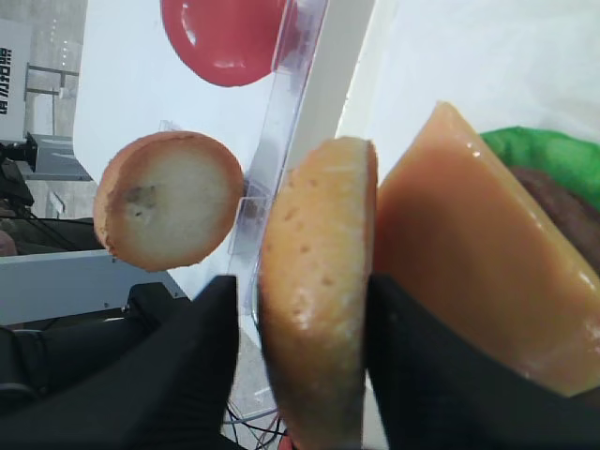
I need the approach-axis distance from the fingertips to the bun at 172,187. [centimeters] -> 15.9
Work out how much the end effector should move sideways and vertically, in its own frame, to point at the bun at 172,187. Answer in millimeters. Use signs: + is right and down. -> -78, 21
